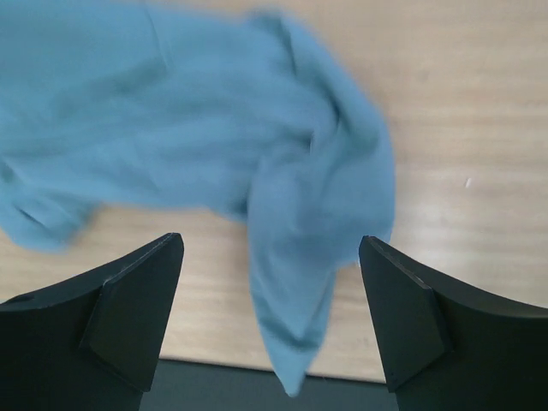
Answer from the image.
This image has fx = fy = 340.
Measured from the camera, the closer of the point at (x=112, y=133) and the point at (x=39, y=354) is the point at (x=39, y=354).
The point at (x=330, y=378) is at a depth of 27.6 cm.
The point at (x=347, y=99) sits 26.4 cm from the camera.
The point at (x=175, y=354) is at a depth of 29.8 cm.
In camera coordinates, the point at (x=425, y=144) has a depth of 26.9 cm.
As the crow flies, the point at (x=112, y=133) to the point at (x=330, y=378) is 28.0 cm.
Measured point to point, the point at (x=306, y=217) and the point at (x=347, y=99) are 9.8 cm apart.
